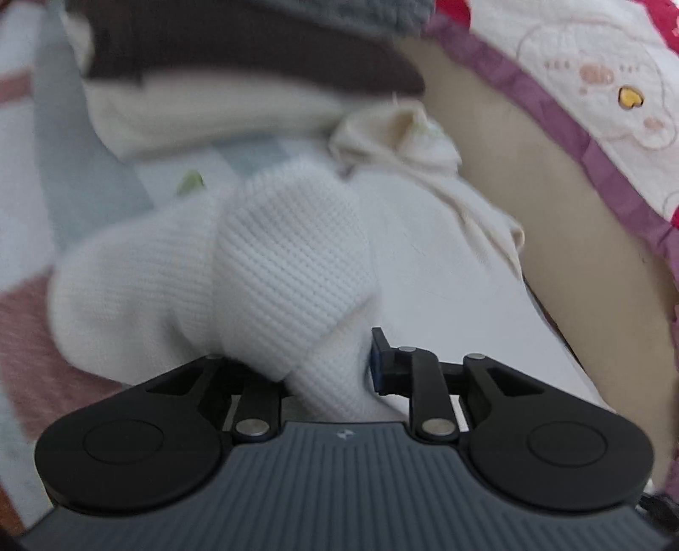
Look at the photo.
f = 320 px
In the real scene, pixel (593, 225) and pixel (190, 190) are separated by 47 cm, point to point.
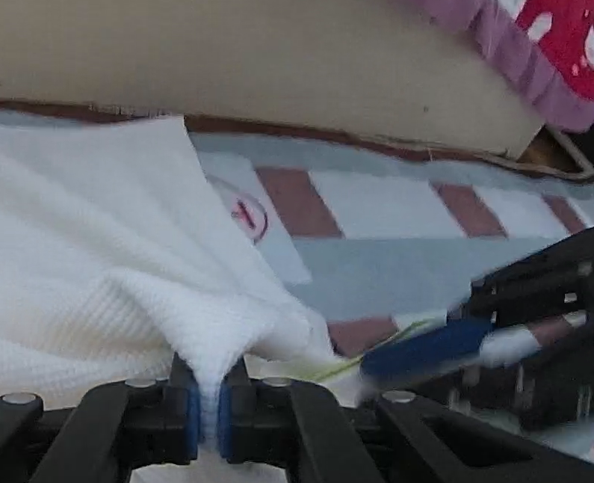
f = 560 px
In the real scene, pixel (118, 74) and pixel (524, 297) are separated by 27 cm, point to point.
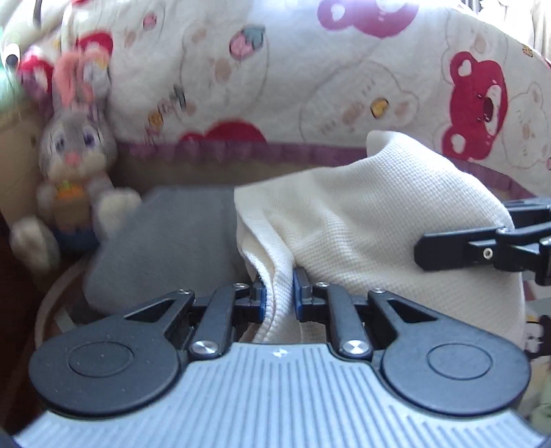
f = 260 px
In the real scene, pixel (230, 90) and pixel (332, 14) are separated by 24 cm, point to point.
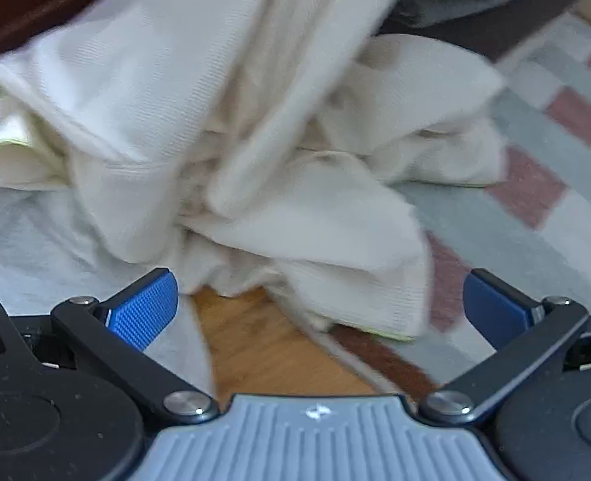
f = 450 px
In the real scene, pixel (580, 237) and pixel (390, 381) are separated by 21 cm, point to point.
